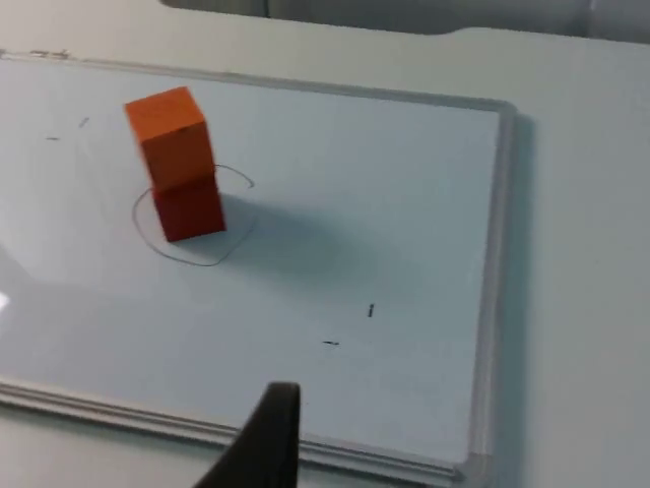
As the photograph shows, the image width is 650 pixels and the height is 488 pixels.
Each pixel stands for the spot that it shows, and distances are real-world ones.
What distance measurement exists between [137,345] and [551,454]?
0.935 ft

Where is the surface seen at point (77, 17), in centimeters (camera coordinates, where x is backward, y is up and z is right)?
(-76.9, 30.1, -30.3)

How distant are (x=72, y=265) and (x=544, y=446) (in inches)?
14.51

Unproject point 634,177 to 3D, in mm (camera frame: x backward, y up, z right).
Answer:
(-546, 74, 271)

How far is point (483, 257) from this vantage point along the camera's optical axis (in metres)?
0.48

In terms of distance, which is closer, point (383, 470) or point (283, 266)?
point (383, 470)

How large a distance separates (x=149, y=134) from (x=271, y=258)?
130mm

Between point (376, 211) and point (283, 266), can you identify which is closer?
point (283, 266)

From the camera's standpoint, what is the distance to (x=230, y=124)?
60.5 cm

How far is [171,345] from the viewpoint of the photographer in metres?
0.44

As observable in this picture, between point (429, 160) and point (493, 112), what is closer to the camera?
point (429, 160)

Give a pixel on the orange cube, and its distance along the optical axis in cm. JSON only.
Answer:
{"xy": [170, 137], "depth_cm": 43.4}

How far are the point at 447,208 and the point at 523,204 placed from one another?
0.07m

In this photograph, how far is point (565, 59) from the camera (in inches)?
26.51

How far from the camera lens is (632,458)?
381mm

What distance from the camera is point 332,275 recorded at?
476 mm

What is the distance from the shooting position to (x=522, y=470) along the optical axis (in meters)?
0.38

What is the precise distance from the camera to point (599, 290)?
0.47 meters
